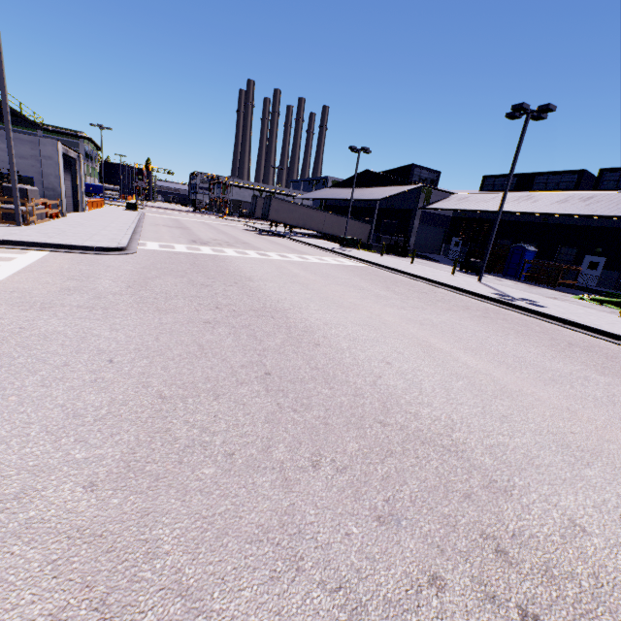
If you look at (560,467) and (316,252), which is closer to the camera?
(560,467)

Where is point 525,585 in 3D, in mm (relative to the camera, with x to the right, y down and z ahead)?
(1735, 2220, 2506)

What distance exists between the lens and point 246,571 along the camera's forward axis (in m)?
2.31

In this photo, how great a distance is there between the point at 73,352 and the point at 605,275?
36.0 metres

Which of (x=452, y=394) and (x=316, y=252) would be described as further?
(x=316, y=252)

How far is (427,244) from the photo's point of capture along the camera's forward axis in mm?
39594

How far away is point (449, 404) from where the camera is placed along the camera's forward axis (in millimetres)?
5105

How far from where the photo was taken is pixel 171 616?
2.00m

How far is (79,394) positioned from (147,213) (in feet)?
159

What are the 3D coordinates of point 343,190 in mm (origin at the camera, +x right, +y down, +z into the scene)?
(5111, -18296, 47406)

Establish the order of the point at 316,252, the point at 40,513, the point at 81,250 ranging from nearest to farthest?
the point at 40,513 → the point at 81,250 → the point at 316,252

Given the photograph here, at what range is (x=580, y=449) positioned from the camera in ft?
14.4

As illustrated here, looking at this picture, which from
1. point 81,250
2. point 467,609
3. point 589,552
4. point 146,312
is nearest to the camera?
point 467,609

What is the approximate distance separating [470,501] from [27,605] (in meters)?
3.69

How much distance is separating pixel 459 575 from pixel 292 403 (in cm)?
260

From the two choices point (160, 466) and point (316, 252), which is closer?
point (160, 466)

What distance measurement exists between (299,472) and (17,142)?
2763cm

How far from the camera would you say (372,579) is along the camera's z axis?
7.82 ft

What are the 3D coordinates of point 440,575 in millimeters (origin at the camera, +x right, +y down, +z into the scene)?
(1036, 2123, 2484)

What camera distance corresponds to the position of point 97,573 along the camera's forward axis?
2.17 metres

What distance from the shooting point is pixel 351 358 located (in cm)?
630

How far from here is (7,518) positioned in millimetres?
2436

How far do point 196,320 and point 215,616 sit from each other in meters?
5.71
